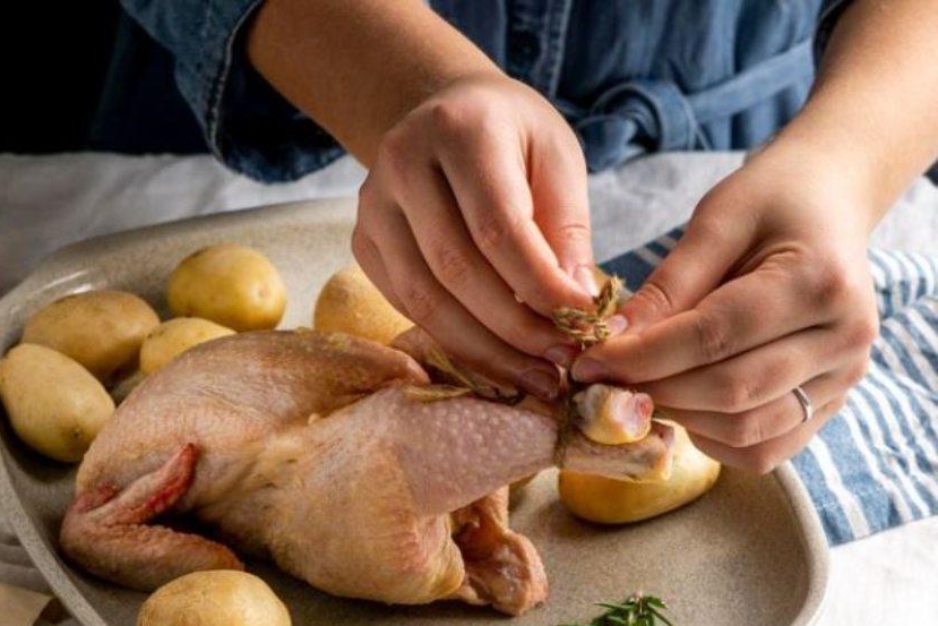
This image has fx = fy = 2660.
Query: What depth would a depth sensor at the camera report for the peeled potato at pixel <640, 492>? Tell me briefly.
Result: About 1.12 meters from the camera.
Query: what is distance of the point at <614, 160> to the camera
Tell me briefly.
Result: Estimated at 1.43 meters.
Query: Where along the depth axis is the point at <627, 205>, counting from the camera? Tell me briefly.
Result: Its depth is about 1.41 meters.
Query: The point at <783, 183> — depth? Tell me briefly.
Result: 1.05 meters, roughly.
